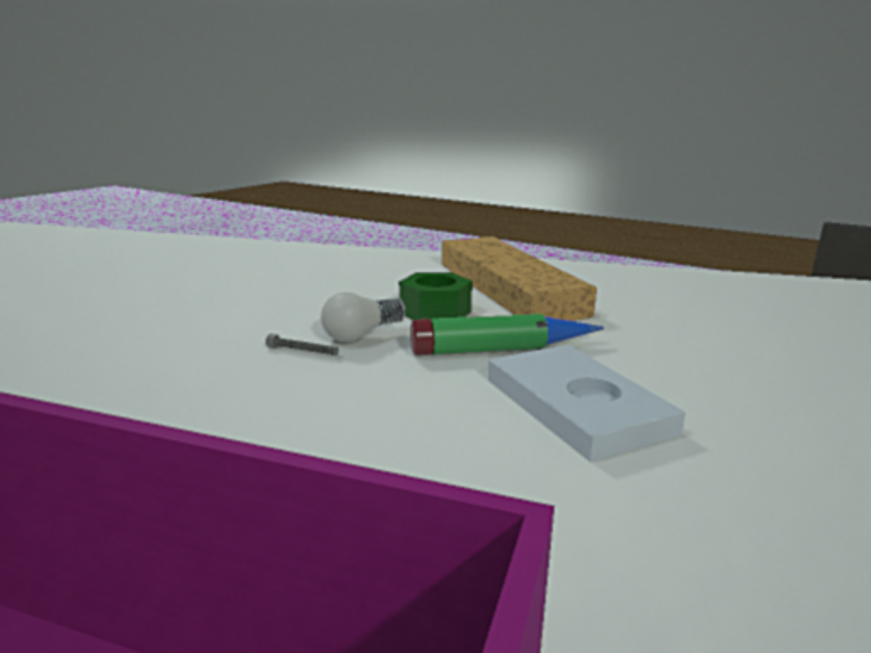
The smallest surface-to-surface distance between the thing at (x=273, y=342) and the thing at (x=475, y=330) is 0.031 m.
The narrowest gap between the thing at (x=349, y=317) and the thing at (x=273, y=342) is 0.007 m.
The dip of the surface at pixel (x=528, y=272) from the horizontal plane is 0 degrees.
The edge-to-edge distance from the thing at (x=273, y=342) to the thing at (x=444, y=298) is 0.051 m.
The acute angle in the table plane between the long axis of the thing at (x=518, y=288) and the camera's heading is 21 degrees.
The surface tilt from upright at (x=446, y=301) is 0 degrees.
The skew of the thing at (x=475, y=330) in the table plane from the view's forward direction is 80 degrees.
